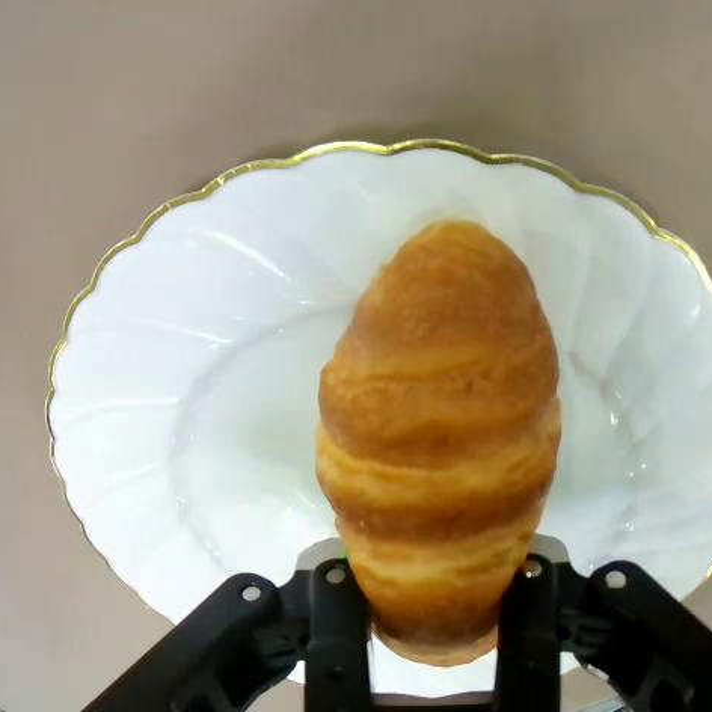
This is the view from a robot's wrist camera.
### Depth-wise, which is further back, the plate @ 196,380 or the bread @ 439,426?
plate

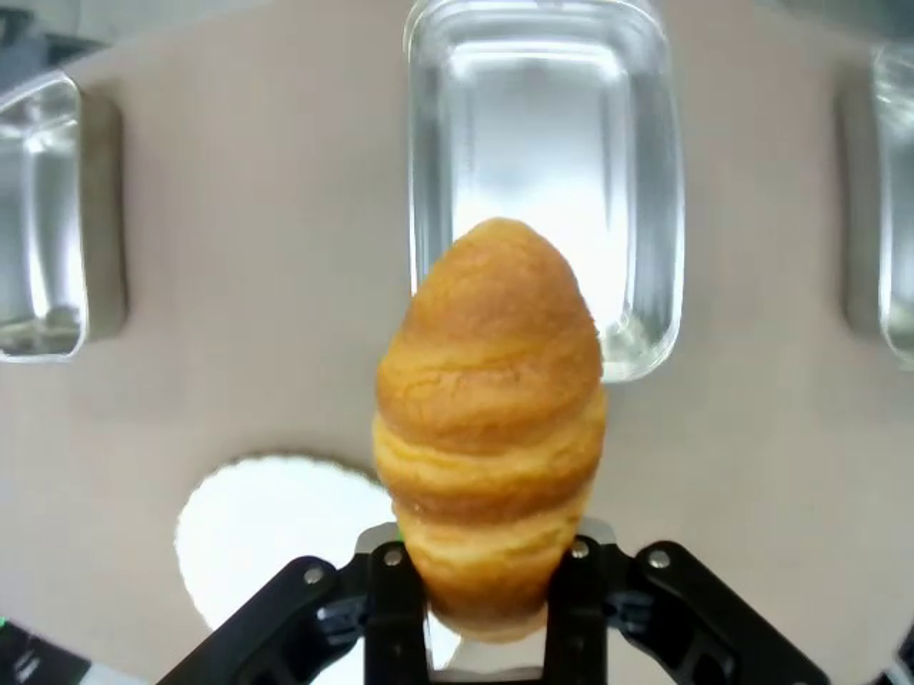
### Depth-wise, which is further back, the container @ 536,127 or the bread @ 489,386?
container

